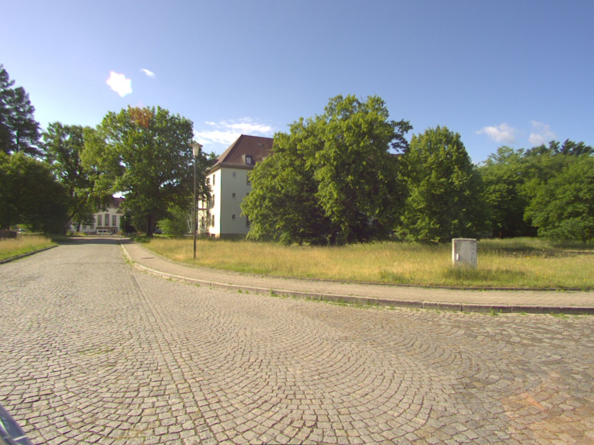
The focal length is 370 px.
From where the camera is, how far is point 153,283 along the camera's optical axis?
1164 centimetres

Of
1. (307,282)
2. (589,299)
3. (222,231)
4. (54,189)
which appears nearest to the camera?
(589,299)

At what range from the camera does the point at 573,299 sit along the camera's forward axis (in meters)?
8.42

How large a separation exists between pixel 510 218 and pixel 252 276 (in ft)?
199

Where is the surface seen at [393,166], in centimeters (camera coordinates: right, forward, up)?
(683, 2652, 388)

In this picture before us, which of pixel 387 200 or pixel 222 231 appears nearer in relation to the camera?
pixel 387 200

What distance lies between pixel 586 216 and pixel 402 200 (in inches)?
1064

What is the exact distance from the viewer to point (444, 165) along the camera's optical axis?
37752 mm

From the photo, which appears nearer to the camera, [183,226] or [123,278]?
[123,278]

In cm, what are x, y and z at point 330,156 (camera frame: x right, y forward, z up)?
(215, 2414, 416)

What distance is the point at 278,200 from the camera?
27854 millimetres

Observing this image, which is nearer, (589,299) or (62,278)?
(589,299)

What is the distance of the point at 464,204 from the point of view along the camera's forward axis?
1554 inches

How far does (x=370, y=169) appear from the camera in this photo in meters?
24.6

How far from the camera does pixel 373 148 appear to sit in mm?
26334

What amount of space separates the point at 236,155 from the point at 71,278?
178 feet

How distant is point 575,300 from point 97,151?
52.2 metres

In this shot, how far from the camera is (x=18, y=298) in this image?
8188 millimetres

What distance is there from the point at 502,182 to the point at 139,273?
224 ft

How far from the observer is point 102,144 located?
45.6 m

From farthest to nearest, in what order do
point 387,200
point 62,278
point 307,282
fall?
1. point 387,200
2. point 62,278
3. point 307,282

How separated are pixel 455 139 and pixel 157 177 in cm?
3510

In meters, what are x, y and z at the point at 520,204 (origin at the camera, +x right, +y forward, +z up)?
(35.88, 60.87, 2.82)
